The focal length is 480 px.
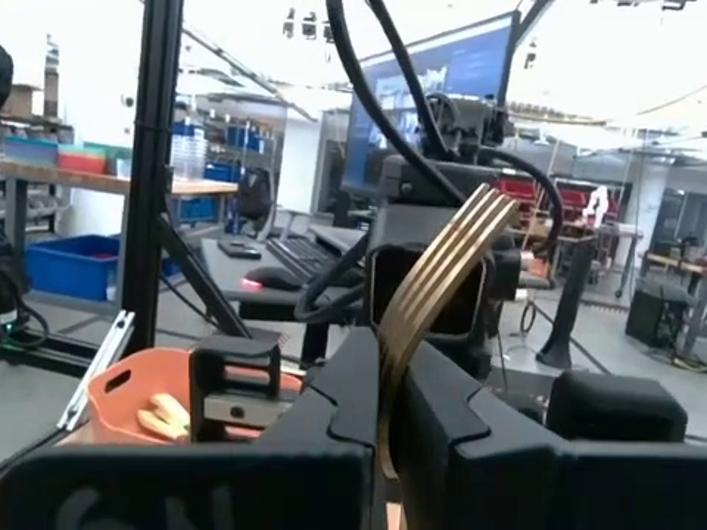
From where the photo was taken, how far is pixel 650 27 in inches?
169.95

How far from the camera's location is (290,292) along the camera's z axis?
3.205 ft

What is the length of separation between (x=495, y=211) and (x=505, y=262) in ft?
0.31

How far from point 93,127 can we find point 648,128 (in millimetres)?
4929

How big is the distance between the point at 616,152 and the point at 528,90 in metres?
1.08

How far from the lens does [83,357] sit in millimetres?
676

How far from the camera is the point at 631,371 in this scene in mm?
3588

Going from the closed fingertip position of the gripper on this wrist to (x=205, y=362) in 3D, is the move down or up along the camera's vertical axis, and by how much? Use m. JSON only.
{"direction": "down", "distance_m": 0.022}

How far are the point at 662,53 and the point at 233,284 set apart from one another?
4.98 metres

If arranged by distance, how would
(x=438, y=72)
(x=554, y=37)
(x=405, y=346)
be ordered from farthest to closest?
(x=554, y=37) → (x=438, y=72) → (x=405, y=346)

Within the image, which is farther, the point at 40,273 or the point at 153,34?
the point at 40,273

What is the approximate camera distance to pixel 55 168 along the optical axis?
191.3 centimetres

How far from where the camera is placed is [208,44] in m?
4.50

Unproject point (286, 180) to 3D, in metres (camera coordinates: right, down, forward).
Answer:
(-0.658, -0.828, 4.642)

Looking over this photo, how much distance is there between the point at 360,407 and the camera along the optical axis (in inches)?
2.73

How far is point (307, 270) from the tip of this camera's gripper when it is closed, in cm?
97.6

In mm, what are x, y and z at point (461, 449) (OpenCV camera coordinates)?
(14, 24, 62)

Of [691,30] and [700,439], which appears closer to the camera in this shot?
[700,439]

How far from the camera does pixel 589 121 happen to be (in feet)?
15.09

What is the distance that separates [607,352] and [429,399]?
4.42 meters

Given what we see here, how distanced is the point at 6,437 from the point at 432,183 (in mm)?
1961

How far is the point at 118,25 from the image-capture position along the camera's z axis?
346.0cm

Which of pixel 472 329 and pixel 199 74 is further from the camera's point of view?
pixel 199 74

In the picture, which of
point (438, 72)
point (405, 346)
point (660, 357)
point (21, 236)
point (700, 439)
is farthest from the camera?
point (660, 357)

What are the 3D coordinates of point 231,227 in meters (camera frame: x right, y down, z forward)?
(-0.918, -0.283, 3.560)

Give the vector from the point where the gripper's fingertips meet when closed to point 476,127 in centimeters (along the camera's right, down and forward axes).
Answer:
(6.2, -9.6, 16.0)

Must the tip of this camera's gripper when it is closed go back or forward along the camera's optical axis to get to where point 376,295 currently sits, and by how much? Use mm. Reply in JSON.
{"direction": "forward", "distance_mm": 92}
